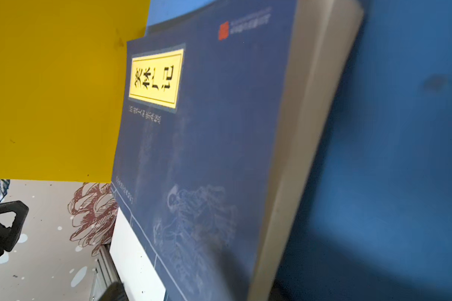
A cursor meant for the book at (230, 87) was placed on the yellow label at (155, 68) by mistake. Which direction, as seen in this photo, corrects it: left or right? Right.
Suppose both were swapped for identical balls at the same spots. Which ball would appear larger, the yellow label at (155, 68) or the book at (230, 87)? The book.
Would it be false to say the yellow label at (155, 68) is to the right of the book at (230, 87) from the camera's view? Yes.
